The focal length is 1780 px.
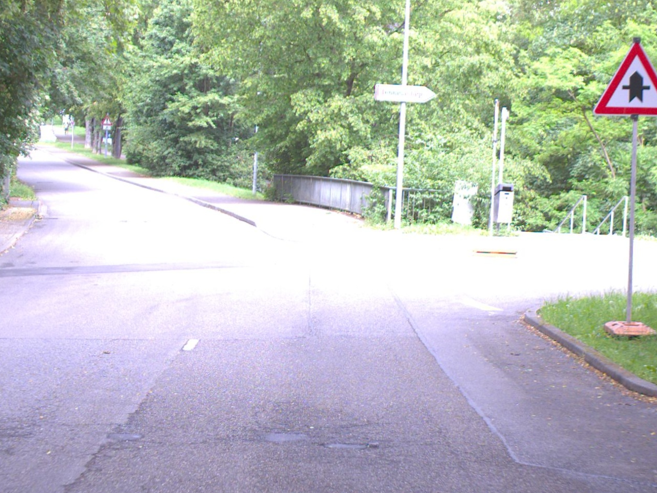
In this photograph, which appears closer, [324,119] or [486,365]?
[486,365]

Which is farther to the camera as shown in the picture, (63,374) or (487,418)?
(63,374)

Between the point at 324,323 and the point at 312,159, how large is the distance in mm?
43646

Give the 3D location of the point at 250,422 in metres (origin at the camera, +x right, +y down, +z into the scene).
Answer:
(-0.49, 1.09, 11.17)

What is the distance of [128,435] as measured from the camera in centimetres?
1047

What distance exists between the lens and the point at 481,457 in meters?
9.86

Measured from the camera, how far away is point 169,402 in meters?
12.2

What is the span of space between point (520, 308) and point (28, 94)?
2673 centimetres

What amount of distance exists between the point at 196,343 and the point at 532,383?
4039mm

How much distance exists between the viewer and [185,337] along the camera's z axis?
56.8 ft

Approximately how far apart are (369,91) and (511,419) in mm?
45784

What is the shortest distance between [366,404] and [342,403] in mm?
175

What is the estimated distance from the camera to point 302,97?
59.5 meters

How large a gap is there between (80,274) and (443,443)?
16.2m

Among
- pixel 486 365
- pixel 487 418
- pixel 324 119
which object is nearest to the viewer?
pixel 487 418

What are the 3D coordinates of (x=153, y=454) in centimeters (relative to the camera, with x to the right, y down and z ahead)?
(-96, 113, 979)

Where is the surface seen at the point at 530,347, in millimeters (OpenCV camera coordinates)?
(1941, 963, 17084)

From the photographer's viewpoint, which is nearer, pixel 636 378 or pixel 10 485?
pixel 10 485

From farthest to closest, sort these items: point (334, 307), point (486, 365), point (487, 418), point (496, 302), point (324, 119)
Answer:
point (324, 119)
point (496, 302)
point (334, 307)
point (486, 365)
point (487, 418)

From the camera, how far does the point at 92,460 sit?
954cm

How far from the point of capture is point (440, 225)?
4088 cm

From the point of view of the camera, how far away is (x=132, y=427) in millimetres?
10810

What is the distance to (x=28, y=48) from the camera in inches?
1725
